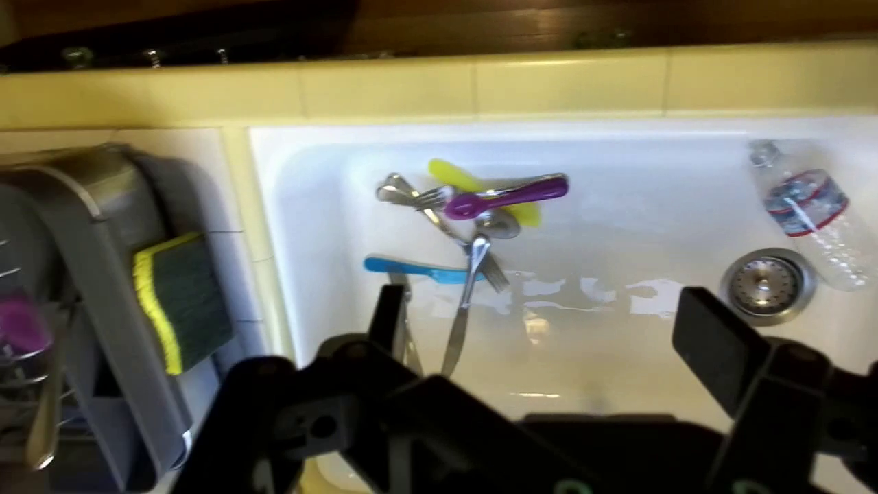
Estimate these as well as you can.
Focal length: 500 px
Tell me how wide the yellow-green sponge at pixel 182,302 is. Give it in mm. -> The yellow-green sponge at pixel 182,302: about 78 mm.
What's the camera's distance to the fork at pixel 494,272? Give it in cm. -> 68.7 cm, roughly.
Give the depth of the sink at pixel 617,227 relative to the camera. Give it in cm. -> 63.7 cm, roughly.
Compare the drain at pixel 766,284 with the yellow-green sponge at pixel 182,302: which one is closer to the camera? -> It's the yellow-green sponge.
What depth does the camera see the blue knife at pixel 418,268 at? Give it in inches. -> Its depth is about 27.6 in.
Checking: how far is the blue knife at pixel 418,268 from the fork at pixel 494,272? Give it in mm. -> approx 107 mm
